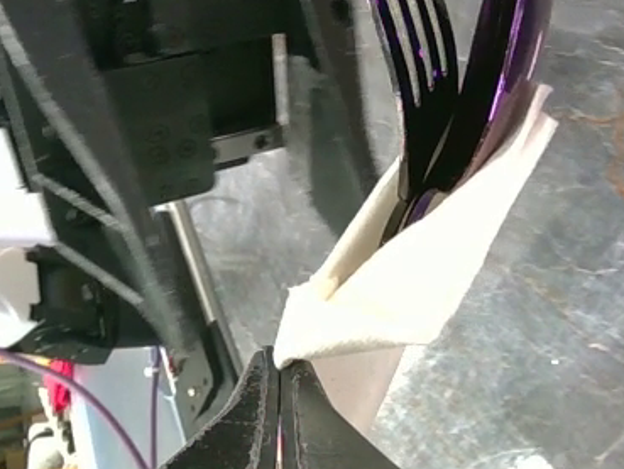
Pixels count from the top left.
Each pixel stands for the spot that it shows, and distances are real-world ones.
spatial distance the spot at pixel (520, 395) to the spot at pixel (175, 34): 7.4 in.
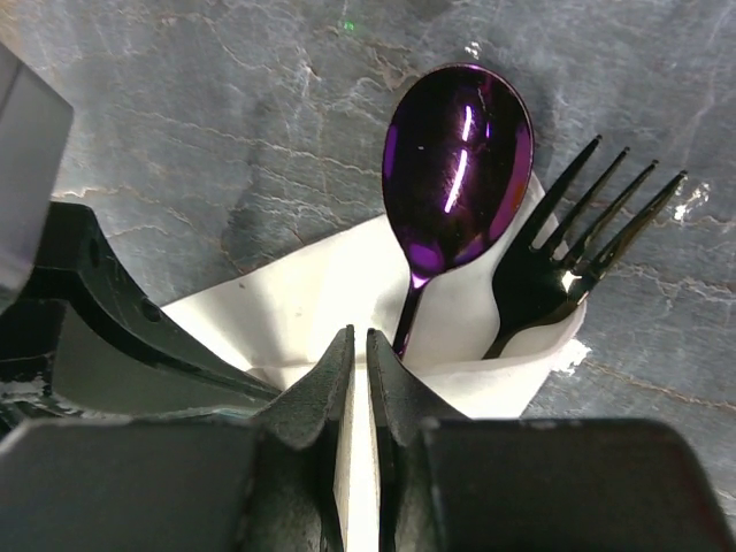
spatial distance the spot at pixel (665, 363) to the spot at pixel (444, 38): 4.1 in.
